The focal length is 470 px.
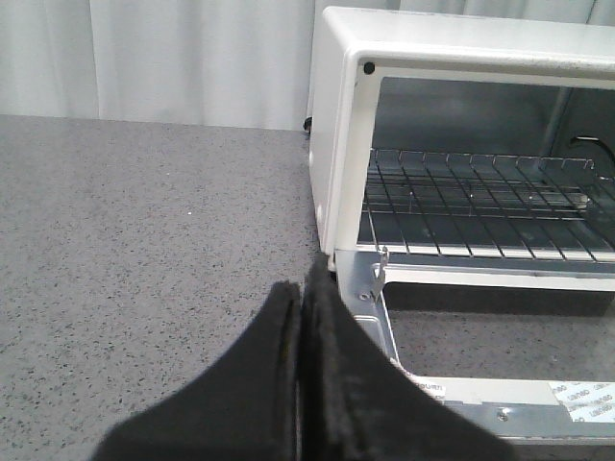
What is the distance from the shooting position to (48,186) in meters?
0.53

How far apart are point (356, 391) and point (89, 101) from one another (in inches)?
29.14

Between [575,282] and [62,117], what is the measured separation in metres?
0.70

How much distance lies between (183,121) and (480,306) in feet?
1.71

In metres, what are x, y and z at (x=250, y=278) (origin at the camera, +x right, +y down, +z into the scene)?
(-0.051, 0.060, 0.412)

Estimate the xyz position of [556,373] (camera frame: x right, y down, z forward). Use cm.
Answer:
(17.9, 11.8, 34.2)

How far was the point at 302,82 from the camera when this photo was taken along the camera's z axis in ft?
2.34

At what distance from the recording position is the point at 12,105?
702mm

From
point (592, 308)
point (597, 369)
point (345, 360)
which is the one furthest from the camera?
point (592, 308)

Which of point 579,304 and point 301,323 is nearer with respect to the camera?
point 301,323

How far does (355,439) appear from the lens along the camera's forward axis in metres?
0.06

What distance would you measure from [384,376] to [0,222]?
1.623ft

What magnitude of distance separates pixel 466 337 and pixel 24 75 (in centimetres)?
68.2

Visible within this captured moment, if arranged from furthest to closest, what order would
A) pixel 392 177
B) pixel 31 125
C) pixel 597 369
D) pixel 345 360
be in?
pixel 31 125 → pixel 392 177 → pixel 597 369 → pixel 345 360

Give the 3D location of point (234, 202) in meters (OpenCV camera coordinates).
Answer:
(-0.082, -0.008, 0.529)

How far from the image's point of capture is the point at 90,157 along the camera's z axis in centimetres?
60.2

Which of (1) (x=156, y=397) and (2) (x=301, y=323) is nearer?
(2) (x=301, y=323)

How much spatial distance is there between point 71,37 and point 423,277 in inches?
23.10

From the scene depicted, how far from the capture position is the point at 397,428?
60mm

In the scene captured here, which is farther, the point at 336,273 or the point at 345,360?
the point at 336,273

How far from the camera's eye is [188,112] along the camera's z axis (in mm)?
724

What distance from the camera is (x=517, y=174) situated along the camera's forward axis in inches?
23.46

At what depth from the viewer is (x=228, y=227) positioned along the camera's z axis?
482 mm
